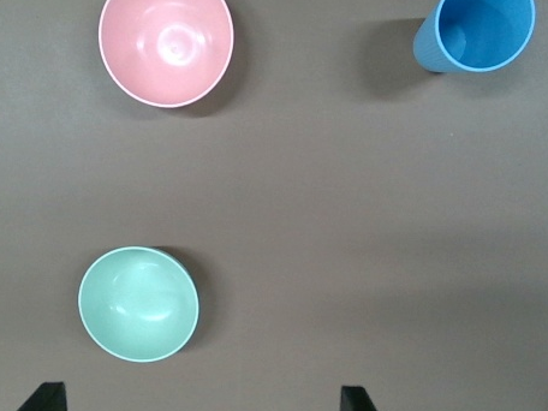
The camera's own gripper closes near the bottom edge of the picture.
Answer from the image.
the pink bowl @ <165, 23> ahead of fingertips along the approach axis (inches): 14.2
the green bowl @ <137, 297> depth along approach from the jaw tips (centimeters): 39.2
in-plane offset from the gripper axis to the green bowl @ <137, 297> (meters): 0.107 left, then 0.071 down
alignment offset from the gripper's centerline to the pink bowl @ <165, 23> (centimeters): 6.4 left, then 23.7 up
